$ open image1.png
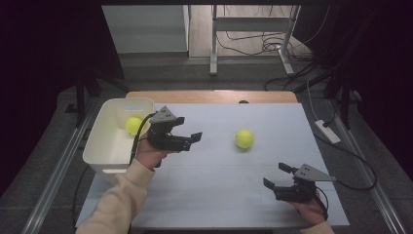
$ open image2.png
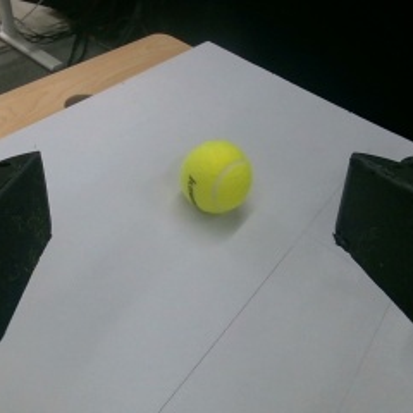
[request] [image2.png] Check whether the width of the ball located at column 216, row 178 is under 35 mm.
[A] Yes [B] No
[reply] B
